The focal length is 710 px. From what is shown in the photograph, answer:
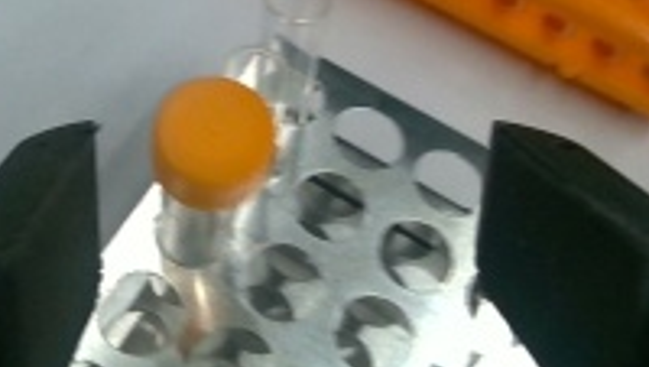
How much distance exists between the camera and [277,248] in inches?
6.57

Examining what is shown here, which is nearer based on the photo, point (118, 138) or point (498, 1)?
point (118, 138)

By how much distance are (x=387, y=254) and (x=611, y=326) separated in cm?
9.7

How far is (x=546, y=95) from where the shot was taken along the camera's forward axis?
311mm

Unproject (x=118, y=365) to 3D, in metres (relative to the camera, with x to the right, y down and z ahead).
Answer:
(-0.043, 0.038, 0.146)

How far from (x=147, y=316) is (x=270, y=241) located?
3.3cm

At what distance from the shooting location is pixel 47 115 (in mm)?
246

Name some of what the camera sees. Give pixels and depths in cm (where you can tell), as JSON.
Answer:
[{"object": "clear uncapped tube", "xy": [290, 56]}, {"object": "orange-capped tube", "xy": [209, 209], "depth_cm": 12.0}]

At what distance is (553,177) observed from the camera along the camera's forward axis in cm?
8.8

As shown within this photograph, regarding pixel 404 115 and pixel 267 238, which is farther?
pixel 404 115

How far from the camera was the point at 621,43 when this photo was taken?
27.9 centimetres

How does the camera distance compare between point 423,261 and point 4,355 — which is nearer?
point 4,355

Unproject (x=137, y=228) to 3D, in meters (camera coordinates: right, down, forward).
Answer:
(-0.043, 0.011, 0.160)

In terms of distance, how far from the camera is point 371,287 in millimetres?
168

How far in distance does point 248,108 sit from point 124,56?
16.6 cm

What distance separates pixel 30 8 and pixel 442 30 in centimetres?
17.5

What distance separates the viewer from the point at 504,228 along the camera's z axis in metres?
0.098

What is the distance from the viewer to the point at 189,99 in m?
0.115
